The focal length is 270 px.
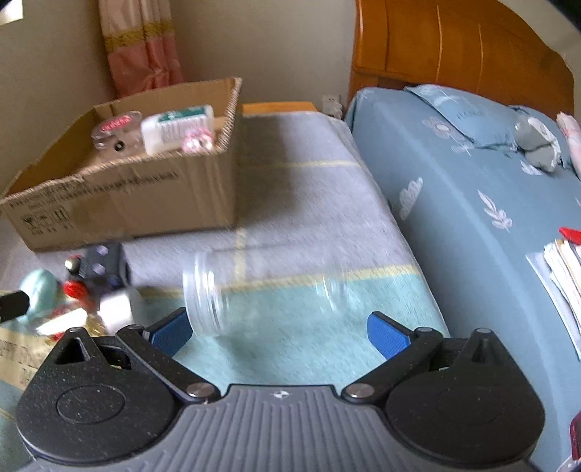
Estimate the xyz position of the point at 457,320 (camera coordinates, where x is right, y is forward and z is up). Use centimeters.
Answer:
(35.2, 44.9, -14.3)

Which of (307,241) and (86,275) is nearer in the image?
(86,275)

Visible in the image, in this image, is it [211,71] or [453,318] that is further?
[211,71]

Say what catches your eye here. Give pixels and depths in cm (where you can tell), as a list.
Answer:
- clear plastic jar (261, 290)
- box (119, 199): 18.4 cm
- blue sheet (472, 188): 46.9 cm

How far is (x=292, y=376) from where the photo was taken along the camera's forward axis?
151 millimetres

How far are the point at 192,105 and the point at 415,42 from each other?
965 mm

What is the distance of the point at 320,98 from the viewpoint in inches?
43.07

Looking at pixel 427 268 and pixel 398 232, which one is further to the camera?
pixel 427 268

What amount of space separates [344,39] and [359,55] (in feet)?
0.615

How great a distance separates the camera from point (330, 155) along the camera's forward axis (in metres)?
0.311

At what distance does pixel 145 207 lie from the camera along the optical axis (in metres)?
0.194

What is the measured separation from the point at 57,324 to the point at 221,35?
115.5 cm

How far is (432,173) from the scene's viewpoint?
0.530m

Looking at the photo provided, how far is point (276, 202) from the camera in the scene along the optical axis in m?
0.253

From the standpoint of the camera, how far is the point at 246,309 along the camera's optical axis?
0.596 ft

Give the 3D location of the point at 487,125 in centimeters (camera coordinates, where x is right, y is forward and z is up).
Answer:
(66.0, 61.5, 40.1)

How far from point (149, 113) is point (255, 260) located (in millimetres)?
317

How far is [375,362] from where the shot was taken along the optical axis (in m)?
0.156
